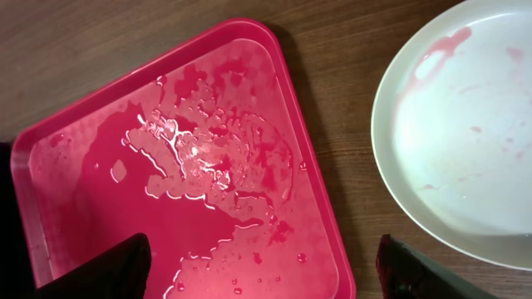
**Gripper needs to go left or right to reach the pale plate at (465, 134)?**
Right.

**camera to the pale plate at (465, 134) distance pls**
20.3 centimetres.

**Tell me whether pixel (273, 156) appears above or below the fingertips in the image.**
Above.

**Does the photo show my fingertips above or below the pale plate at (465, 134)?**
Below.

